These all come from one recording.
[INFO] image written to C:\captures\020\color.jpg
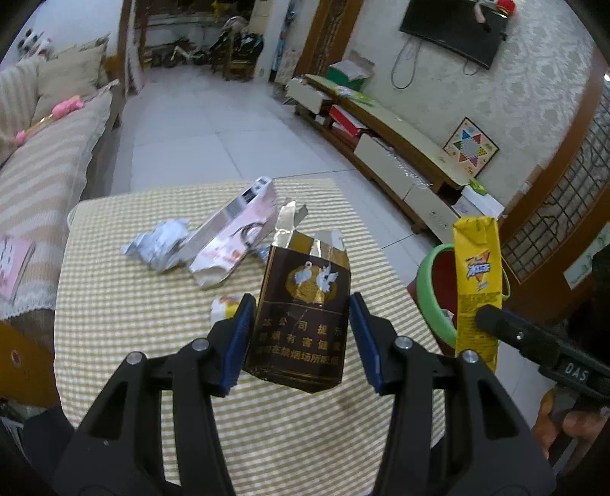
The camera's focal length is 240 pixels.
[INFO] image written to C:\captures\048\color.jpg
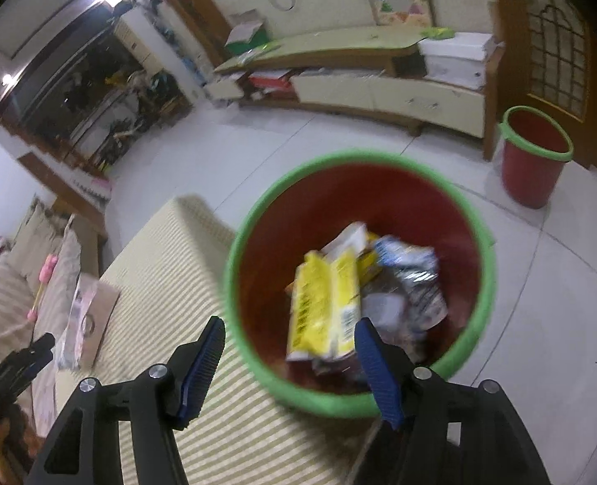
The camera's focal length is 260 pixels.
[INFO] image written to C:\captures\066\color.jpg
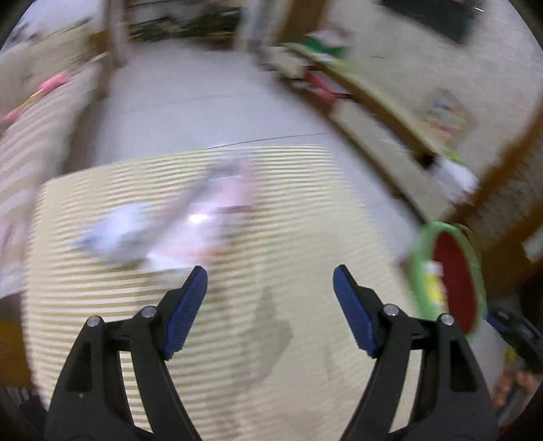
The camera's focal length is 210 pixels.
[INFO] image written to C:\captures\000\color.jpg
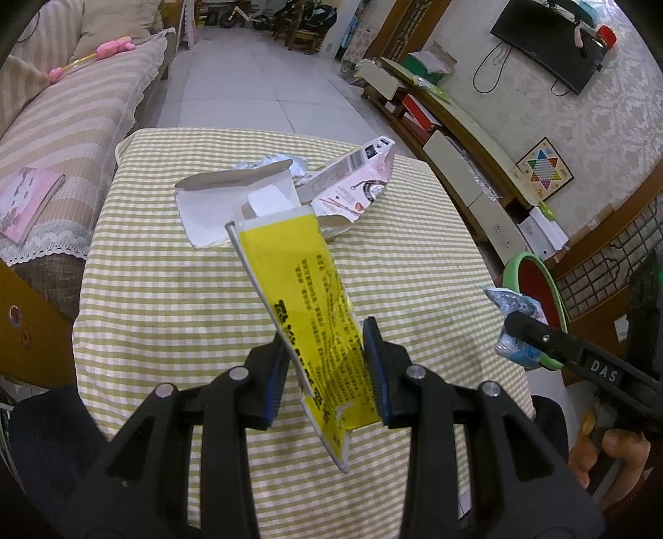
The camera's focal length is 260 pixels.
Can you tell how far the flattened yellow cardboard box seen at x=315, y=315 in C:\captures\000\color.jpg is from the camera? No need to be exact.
0.10 m
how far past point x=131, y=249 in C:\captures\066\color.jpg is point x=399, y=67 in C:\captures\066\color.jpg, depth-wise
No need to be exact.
0.85 m
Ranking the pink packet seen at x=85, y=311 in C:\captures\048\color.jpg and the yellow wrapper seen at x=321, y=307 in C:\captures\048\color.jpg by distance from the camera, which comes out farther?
the pink packet
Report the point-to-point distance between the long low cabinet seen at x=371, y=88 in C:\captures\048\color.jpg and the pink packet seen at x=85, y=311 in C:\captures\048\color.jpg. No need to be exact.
1.16 m
